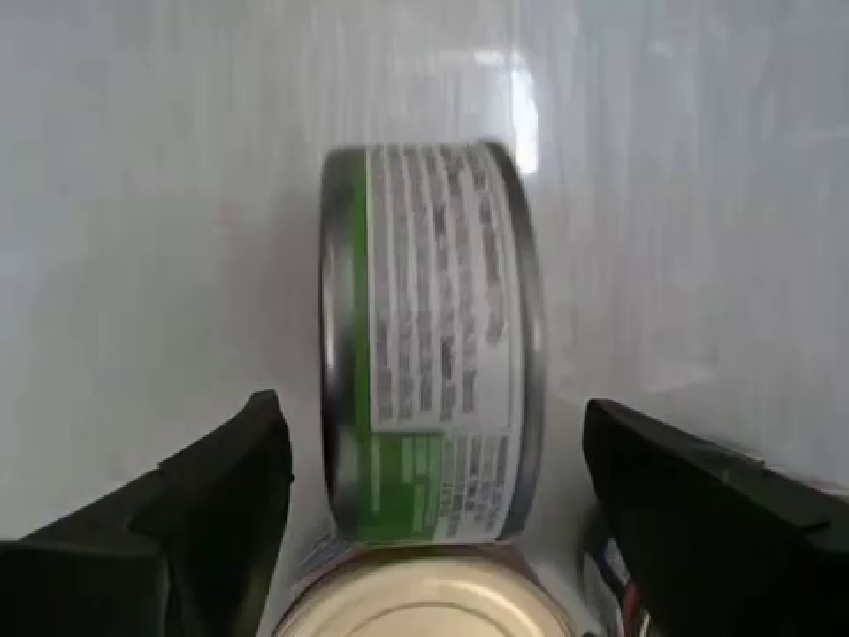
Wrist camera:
Please say distance from gripper finger tip until the green tin seen at (434, 338).
[A] 1.3 cm [B] 5.4 cm [C] 3.4 cm [D] 2.1 cm
C
